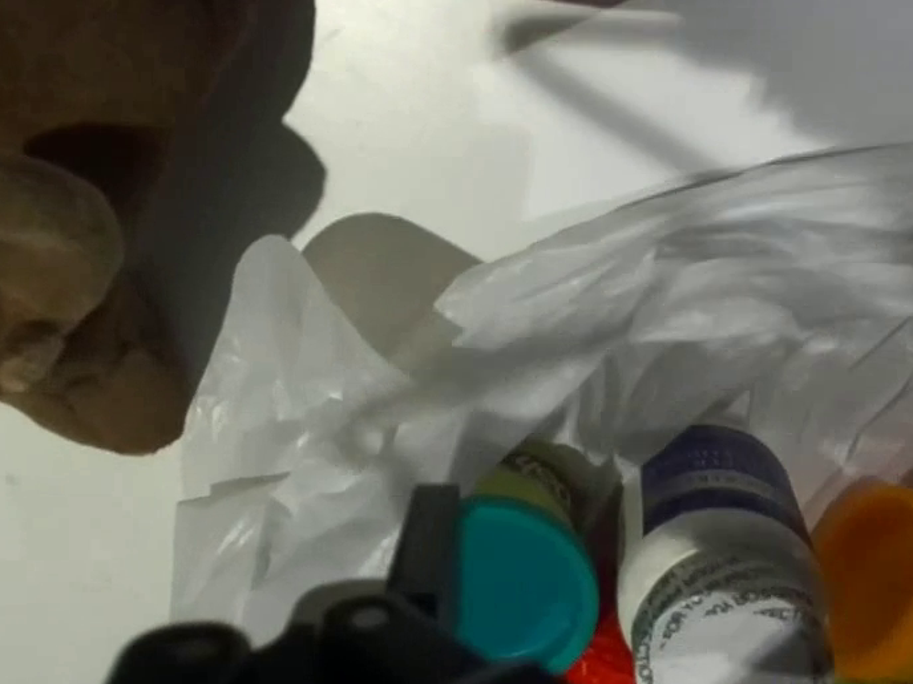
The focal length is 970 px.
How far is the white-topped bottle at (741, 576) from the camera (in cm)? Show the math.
Actual size ≈ 4.3 cm
Edge pixels: (617, 589), (819, 568)
Size in pixels = √((819 - 617)² + (589 - 568)²) = 203 px
Distance from the camera = focal length · actual size / size in pixels = 970 · 4.3 / 203 = 20.5 cm
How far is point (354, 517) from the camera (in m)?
0.200
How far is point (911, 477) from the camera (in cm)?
26.6
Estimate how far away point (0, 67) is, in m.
0.182
